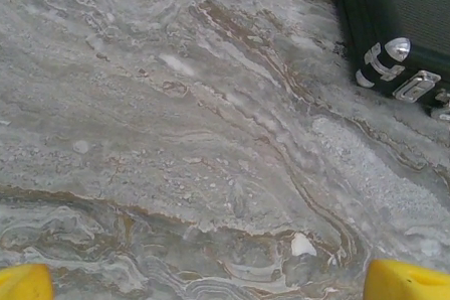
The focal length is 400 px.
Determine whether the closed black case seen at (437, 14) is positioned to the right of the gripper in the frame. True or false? True
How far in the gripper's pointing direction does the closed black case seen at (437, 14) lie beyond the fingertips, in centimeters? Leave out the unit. 35.3
